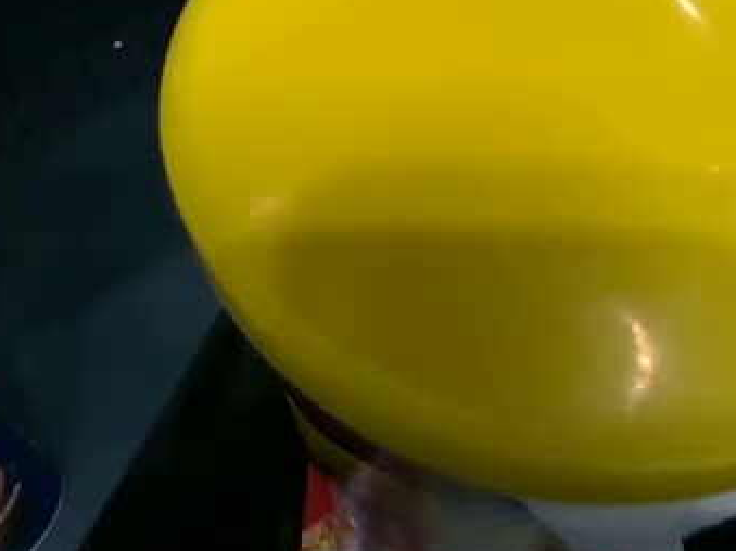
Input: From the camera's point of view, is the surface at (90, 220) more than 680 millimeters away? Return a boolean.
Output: False
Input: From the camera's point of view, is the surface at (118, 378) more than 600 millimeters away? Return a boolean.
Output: False
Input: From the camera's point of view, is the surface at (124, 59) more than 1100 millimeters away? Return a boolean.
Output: False
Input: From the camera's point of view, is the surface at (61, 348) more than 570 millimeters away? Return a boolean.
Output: False
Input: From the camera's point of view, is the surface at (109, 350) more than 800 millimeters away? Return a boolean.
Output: False
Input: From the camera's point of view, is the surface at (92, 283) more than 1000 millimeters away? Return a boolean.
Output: False
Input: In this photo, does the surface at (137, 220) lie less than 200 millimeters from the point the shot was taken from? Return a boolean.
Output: False
